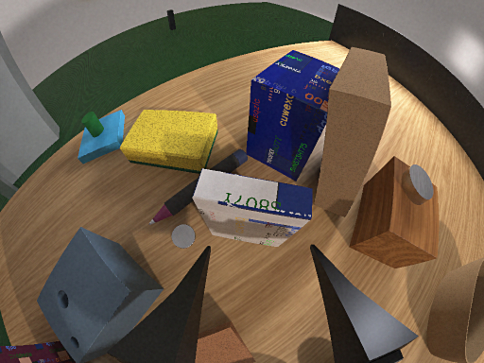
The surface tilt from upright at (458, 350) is 1 deg.
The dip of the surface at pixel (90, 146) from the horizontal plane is 1 deg.
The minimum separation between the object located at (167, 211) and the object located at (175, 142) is 0.5 centimetres.
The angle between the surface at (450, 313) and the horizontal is 86 deg.
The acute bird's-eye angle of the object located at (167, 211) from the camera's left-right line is 42 deg.
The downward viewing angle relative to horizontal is 61 deg.
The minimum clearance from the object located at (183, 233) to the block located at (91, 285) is 4.2 centimetres.
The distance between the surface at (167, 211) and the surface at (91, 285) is 10.1 centimetres.
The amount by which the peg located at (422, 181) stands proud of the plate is 1.3 centimetres.
